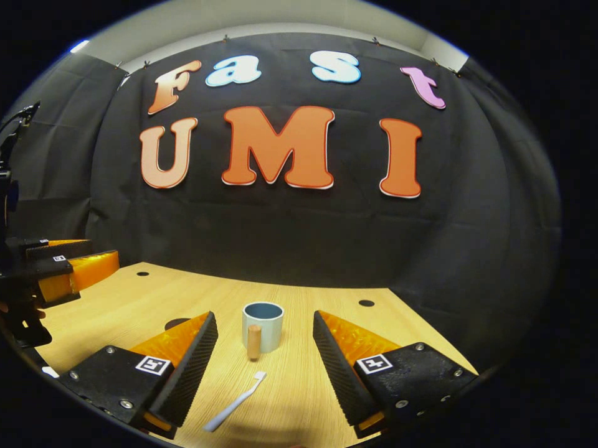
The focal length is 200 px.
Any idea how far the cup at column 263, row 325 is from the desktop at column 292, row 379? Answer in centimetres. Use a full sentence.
The segment joining the cup at column 263, row 325 and the desktop at column 292, row 379 has a length of 12.4 cm.

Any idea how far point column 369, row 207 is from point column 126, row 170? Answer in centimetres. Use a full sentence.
The segment joining point column 369, row 207 and point column 126, row 170 has a length of 106.4 cm.

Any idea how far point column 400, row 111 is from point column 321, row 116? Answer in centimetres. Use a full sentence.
The segment joining point column 400, row 111 and point column 321, row 116 has a length of 31.3 cm.

